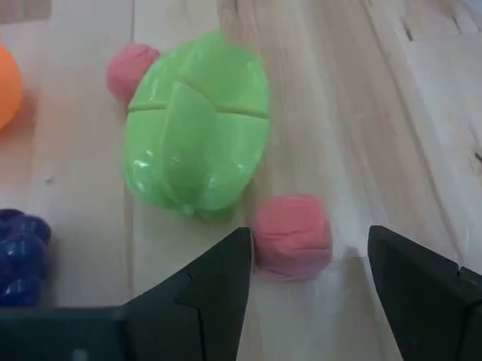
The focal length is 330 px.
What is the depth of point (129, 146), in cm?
10.5
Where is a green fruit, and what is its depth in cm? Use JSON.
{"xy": [199, 106], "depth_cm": 9.9}
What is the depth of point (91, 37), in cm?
16.3
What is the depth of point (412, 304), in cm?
7.7
